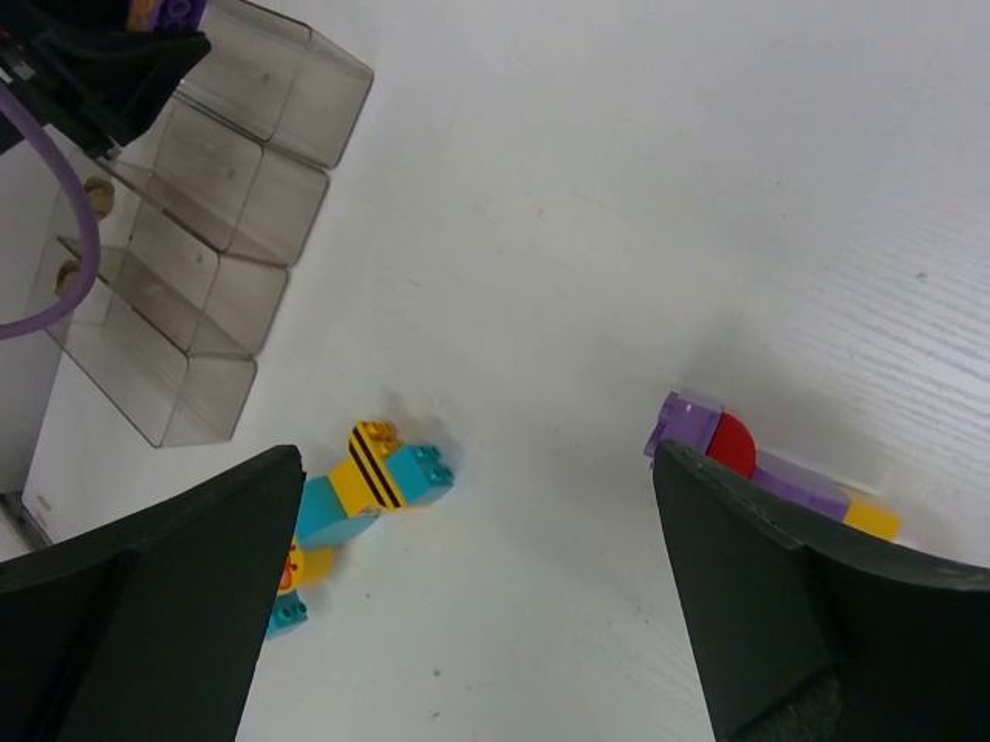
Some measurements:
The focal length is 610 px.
To center on the teal block at x=418, y=467, the arm must translate left.
In the pointing direction, the distance still to close between the jaws and the teal block at x=418, y=467 is 11 cm.
